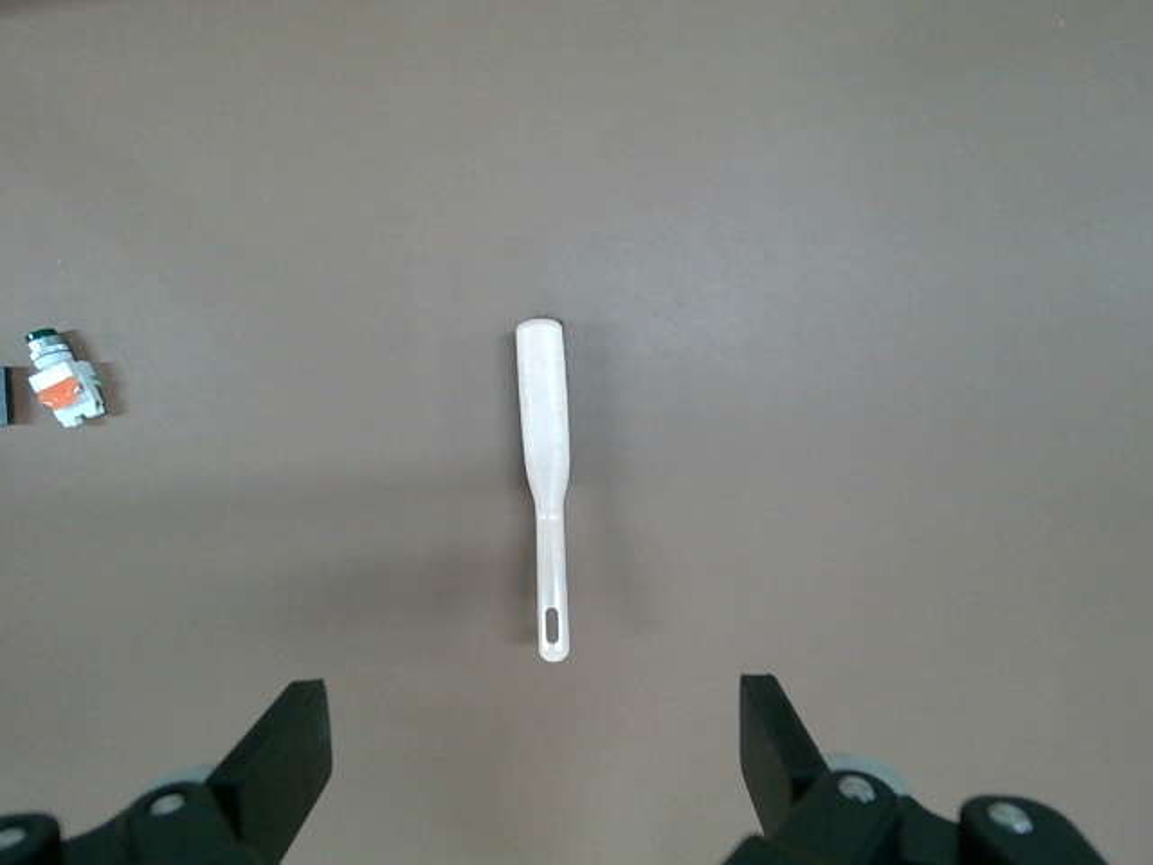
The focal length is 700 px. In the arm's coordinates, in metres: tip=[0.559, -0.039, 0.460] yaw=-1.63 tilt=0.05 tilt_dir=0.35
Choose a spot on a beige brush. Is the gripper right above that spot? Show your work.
Beige brush: at (546, 451)
Going straight down, the gripper lands at: (573, 465)
Error right in the picture ≈ -0.021 m
Error up in the picture ≈ 0.018 m
Picture right, in the arm's axes = (cos(yaw), sin(yaw)) = (cos(-1.63), sin(-1.63)) = (-0.059, -0.998)
Picture up, in the arm's axes = (-sin(yaw), cos(yaw)) = (0.998, -0.059)
Move = error right × picture right + error up × picture up = -0.021 × (-0.059, -0.998) + 0.018 × (0.998, -0.059) = (0.019, 0.020) m
Goal = tip + move = (0.559, -0.039) + (0.019, 0.020) = (0.578, -0.019) m
Length of the move = √(0.019² + 0.020²) = 0.028 m
Lined up (within 0.02 m)? 0.028 ≥ 0.02, so no
